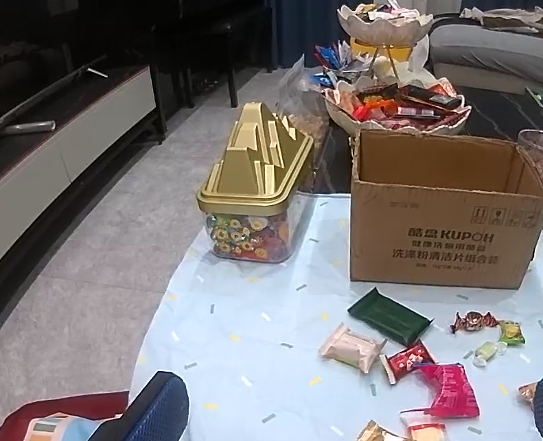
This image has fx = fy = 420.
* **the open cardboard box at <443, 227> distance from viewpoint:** 456 millimeters
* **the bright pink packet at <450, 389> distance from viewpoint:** 363 millimeters
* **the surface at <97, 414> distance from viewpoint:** 410 millimeters
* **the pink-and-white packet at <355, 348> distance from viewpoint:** 424 millimeters
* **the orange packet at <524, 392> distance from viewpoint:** 353 millimeters
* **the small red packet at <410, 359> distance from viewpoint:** 410 millimeters
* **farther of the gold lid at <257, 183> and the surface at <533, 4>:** the surface at <533, 4>
